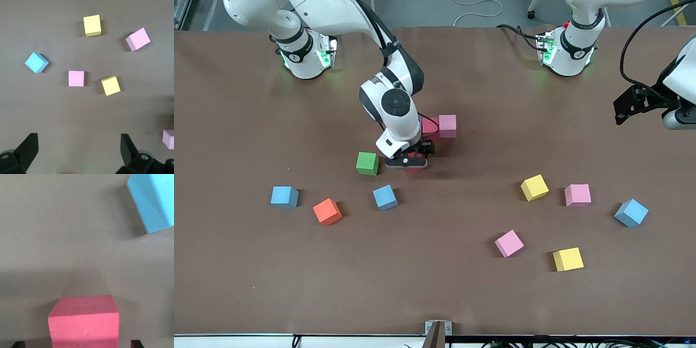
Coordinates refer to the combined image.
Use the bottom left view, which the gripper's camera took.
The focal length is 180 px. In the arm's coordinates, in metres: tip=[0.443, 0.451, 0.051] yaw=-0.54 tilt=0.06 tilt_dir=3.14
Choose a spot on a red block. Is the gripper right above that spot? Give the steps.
Red block: pixel (85, 338)
Where the gripper would land: (78, 343)
Error right in the image: about 0.007 m
Error up in the image: about 0.010 m
Image right, in the arm's axes = (cos(yaw), sin(yaw)) = (cos(-0.54), sin(-0.54)) = (0.858, -0.514)
Image up, in the arm's axes = (-sin(yaw), cos(yaw)) = (0.514, 0.858)
Move = error right * image right + error up * image up = 0.007 * (0.858, -0.514) + 0.010 * (0.514, 0.858) = (0.011, 0.005) m
Target = tip + move = (0.443, 0.451) + (0.011, 0.005) = (0.454, 0.456) m
Length of the move = sqrt(0.011^2 + 0.005^2) = 0.012 m
Lined up (within 0.02 m)? 0.012 < 0.02, so yes
